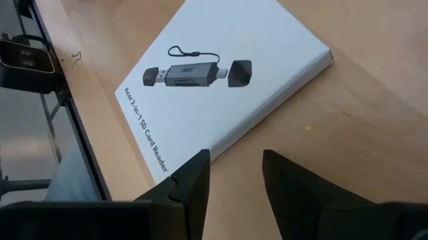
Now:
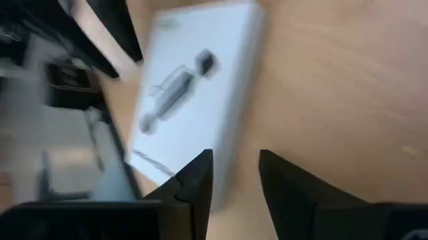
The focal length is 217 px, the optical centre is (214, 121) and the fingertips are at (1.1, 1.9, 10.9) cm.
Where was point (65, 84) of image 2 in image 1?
[20, 65]
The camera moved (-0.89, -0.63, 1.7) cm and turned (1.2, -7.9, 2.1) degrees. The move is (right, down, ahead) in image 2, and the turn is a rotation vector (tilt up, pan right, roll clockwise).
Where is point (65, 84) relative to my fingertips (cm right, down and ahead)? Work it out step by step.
Match in image 1: (20, 65)
Lens distortion: small
Corrected for the turn = (20, 65) rotated by (-1.2, 7.9, -2.1) degrees = (67, 81)
Shift in y = 81 - 84 = -3 px, too small to triangulate
Depth ~ 21.1 cm
Right of the camera ~ -14.7 cm
Down from the camera ~ -3.6 cm
Offset = (right, down, depth) - fingertips = (-14.7, -3.6, 21.1) - (1.1, 1.9, 10.9) = (-15.8, -5.5, 10.2) cm
If I closed now, would that point be between the fingertips? no
